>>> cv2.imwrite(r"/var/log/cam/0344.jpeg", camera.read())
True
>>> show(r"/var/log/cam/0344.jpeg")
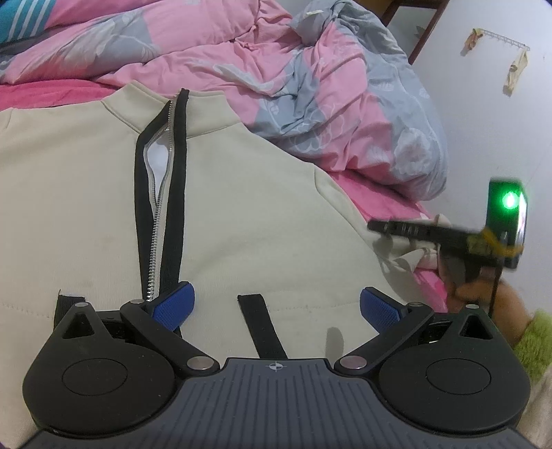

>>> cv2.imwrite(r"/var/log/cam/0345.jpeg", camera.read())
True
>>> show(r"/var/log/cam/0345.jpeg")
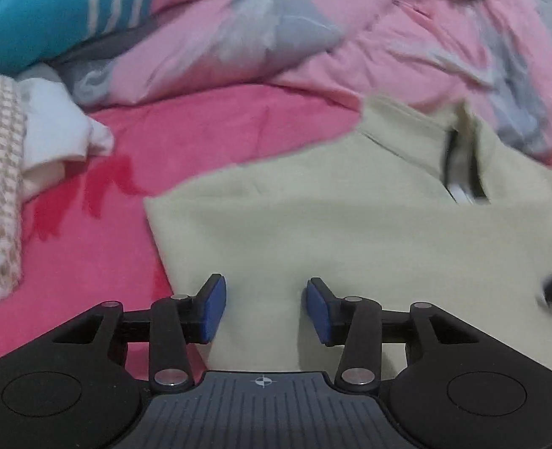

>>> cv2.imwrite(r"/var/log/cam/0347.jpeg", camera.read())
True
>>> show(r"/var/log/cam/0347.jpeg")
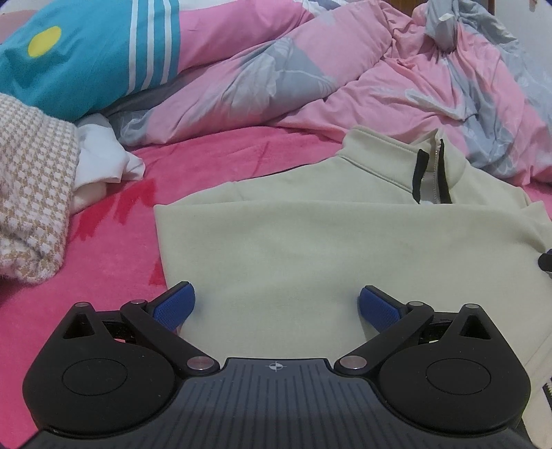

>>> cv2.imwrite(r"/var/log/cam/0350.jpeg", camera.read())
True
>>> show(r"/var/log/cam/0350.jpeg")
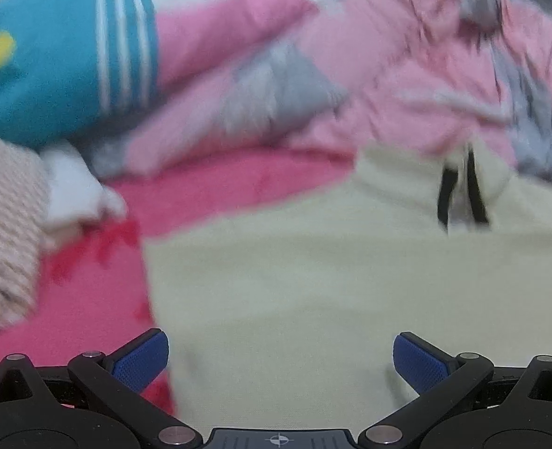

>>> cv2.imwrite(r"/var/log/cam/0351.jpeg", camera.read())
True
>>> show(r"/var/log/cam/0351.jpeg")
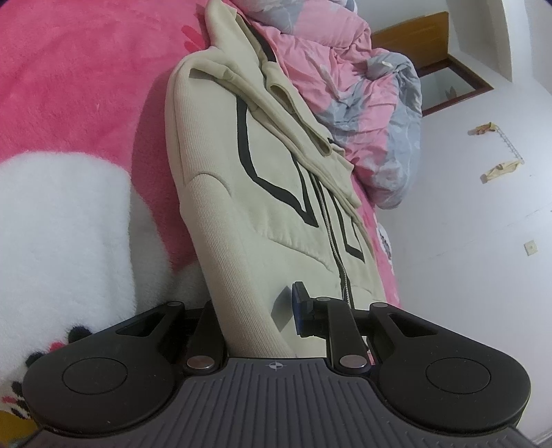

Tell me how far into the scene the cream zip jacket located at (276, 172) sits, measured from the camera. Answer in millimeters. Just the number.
240
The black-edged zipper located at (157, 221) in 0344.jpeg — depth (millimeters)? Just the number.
168
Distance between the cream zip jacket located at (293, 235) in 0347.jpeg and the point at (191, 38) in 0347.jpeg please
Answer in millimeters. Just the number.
321
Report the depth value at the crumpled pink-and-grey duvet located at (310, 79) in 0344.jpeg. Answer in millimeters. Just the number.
399
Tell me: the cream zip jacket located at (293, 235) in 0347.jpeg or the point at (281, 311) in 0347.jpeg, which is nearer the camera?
point at (281, 311) in 0347.jpeg
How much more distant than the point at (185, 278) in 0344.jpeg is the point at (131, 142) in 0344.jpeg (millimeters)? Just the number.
74
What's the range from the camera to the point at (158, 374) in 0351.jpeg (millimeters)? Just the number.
52
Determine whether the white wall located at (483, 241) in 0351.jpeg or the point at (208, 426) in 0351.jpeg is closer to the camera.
point at (208, 426) in 0351.jpeg
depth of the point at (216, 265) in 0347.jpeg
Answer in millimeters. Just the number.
147
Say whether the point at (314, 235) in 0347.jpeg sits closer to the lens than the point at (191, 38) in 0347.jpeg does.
Yes.
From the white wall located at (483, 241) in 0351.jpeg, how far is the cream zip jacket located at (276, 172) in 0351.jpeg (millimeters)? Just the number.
1597
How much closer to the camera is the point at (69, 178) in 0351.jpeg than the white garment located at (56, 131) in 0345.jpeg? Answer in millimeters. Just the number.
126
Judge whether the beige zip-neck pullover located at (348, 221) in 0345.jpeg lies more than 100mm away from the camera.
Yes.
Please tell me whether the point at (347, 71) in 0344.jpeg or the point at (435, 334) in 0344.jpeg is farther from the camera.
point at (347, 71) in 0344.jpeg
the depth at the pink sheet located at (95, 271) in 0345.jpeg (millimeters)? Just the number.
156
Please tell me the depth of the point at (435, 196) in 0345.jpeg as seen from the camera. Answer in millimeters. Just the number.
228
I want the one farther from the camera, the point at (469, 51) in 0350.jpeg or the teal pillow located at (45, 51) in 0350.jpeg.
point at (469, 51) in 0350.jpeg
